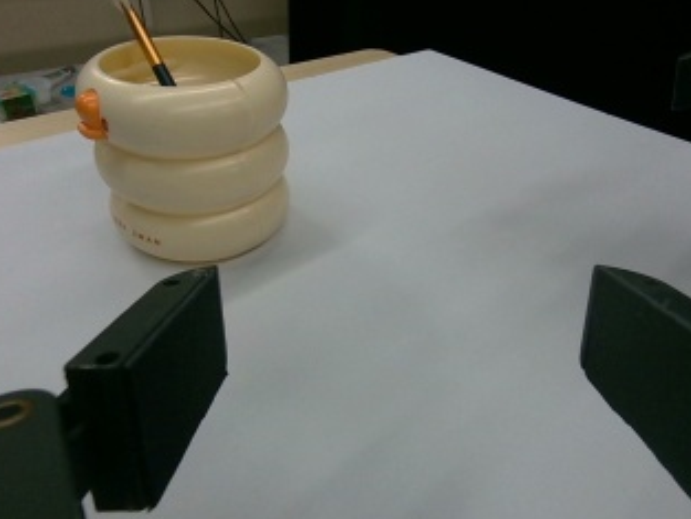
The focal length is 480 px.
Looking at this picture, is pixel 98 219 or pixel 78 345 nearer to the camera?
pixel 78 345

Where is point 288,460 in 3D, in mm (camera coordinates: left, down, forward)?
(22, 79, 189)

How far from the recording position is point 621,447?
0.658 ft

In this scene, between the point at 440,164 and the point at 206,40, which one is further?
the point at 440,164

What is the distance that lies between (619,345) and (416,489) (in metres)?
0.125

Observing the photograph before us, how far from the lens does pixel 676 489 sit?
0.187m

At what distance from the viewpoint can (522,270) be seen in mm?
289

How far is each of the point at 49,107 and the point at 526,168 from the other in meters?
2.060

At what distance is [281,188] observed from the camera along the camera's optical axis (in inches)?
11.24

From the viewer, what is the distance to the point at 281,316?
0.248 m

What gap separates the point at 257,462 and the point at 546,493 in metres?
0.114

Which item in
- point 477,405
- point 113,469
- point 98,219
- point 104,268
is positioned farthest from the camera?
point 98,219

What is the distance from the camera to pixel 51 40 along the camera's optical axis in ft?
4.519

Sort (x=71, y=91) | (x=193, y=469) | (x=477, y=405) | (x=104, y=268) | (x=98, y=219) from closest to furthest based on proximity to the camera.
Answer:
(x=193, y=469)
(x=477, y=405)
(x=104, y=268)
(x=98, y=219)
(x=71, y=91)

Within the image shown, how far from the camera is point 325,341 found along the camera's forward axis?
0.780ft

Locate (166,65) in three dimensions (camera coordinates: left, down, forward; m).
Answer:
(0.103, -0.113, 0.281)

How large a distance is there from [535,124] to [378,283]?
287 mm

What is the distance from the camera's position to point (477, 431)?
0.203m

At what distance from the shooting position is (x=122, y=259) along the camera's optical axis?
27.6 cm

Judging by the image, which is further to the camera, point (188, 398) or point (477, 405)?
point (477, 405)

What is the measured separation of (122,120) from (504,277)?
0.716 ft

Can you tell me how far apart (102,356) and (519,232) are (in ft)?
0.971

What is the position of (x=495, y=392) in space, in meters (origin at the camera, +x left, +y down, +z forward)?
(-0.070, 0.061, 0.219)
